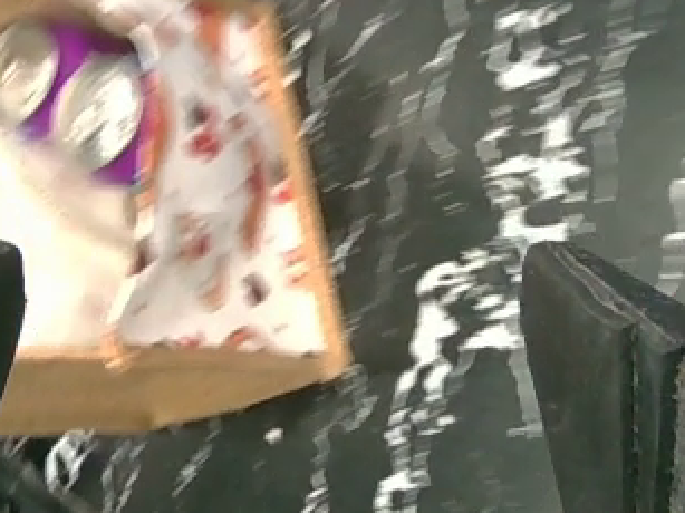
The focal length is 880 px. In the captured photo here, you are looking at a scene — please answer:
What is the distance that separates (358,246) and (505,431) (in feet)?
0.387

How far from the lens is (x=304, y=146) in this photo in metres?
0.486

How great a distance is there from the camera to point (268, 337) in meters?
0.422

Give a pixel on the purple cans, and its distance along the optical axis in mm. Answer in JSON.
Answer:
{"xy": [63, 92], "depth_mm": 421}

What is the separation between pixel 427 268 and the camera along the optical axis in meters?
0.442

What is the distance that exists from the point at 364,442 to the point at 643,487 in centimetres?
35.2

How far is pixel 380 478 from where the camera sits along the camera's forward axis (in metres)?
0.443

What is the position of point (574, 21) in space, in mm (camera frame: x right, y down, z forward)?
(112, -114, 416)

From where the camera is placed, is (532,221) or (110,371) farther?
(532,221)

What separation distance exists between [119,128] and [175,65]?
4.6 cm

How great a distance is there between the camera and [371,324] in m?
0.454

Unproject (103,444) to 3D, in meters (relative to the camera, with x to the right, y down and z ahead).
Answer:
(-0.143, 0.111, 0.535)

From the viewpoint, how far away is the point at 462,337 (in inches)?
16.90

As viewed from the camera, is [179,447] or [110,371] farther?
[179,447]

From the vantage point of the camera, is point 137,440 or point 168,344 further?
point 137,440

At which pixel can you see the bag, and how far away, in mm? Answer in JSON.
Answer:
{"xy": [175, 286], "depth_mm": 362}

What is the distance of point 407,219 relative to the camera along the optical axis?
0.450m

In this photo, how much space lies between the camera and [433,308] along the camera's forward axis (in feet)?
1.438

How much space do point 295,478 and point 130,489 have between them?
4.48 inches
